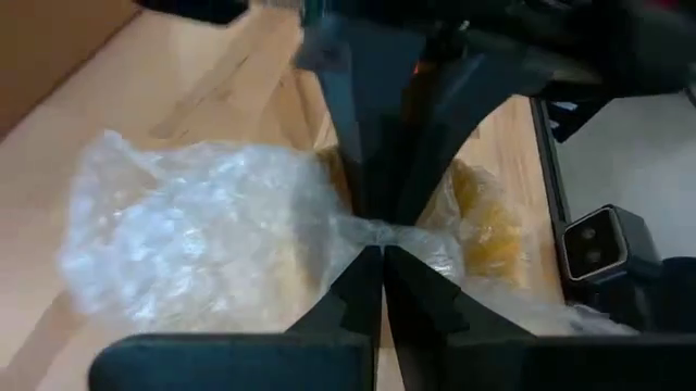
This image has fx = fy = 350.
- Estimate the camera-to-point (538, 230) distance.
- roughly 29 centimetres
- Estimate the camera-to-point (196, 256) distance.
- roughly 17 centimetres
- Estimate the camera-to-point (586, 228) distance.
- roughly 25 centimetres
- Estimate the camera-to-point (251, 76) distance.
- roughly 30 centimetres
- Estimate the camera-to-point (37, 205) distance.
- roughly 20 centimetres
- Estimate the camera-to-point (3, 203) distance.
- roughly 19 centimetres
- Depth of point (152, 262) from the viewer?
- roughly 17 centimetres
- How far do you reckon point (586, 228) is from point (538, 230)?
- roughly 4 centimetres
